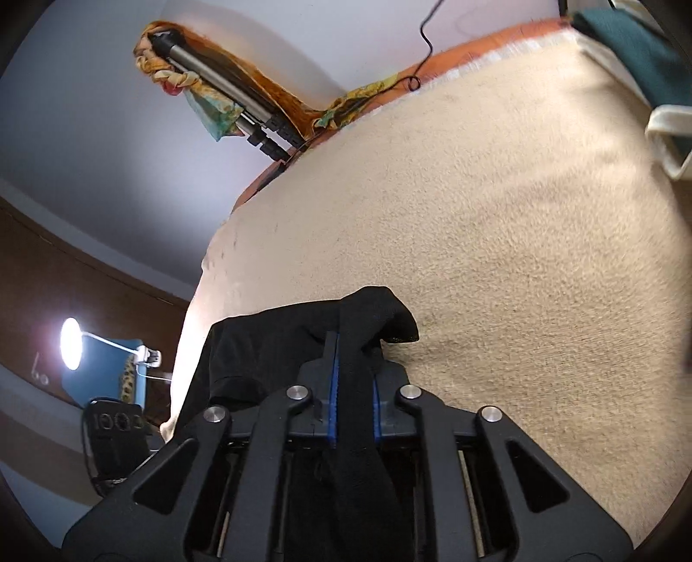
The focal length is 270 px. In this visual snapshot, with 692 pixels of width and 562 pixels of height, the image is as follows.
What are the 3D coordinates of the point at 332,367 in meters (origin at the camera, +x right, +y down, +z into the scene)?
(-0.005, 0.034, 0.091)

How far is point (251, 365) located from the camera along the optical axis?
0.17 metres

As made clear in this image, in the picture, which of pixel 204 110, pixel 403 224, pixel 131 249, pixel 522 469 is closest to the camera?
pixel 522 469

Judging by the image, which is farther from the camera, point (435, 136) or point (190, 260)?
point (190, 260)

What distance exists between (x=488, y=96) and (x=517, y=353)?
172 mm

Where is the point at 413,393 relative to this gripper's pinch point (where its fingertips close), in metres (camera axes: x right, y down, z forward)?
(0.019, 0.001, -0.053)

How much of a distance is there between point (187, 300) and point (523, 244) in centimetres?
175.2

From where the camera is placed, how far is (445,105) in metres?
0.17

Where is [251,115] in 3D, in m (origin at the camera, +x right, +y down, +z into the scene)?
(-0.132, -0.218, 0.305)

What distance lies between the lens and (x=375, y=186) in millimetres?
186

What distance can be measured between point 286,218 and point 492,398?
252 mm

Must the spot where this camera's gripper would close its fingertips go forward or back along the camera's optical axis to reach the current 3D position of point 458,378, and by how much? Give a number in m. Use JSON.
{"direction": "back", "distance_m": 0.037}

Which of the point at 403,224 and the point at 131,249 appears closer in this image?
the point at 403,224

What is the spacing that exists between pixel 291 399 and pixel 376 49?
35.8cm

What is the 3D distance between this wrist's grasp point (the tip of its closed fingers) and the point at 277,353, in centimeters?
5.6

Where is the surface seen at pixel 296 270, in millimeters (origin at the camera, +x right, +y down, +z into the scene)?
(-42, -2, 212)

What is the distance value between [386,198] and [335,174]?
0.09m

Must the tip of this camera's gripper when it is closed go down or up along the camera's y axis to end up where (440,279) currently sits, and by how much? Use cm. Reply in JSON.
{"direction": "up", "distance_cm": 3.3}

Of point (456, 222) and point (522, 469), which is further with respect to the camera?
point (456, 222)

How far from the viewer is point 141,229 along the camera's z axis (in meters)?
0.85

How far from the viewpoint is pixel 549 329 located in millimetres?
74

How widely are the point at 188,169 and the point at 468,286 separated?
636mm

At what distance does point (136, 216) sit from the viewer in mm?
761

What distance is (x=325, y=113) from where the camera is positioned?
1.006 feet

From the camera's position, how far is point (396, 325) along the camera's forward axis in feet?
0.38

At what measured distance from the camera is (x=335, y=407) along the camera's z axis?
7.3 cm

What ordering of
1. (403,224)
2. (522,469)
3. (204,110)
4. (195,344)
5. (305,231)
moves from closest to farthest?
(522,469) < (403,224) < (305,231) < (204,110) < (195,344)
